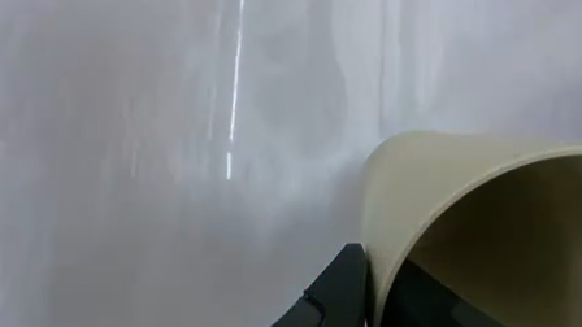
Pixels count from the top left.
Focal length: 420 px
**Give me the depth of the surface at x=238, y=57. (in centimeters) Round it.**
28 centimeters

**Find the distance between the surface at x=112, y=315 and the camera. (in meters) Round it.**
0.25 meters

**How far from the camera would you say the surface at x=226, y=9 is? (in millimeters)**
285 millimeters

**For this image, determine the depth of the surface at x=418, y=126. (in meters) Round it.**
0.27 meters

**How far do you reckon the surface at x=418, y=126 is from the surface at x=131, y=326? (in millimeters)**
217 millimeters

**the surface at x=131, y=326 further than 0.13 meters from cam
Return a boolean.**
true

